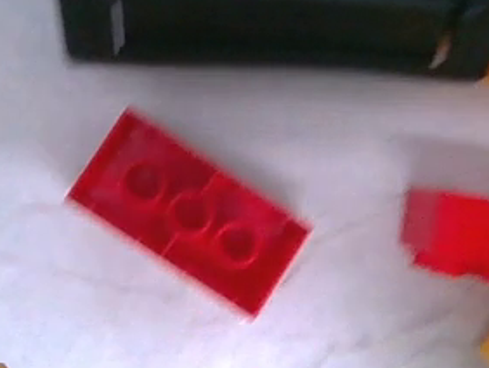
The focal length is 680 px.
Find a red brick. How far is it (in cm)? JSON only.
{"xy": [189, 212], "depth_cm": 19.6}
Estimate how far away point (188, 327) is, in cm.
21.4
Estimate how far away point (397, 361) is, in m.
0.220
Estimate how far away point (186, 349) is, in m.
0.213
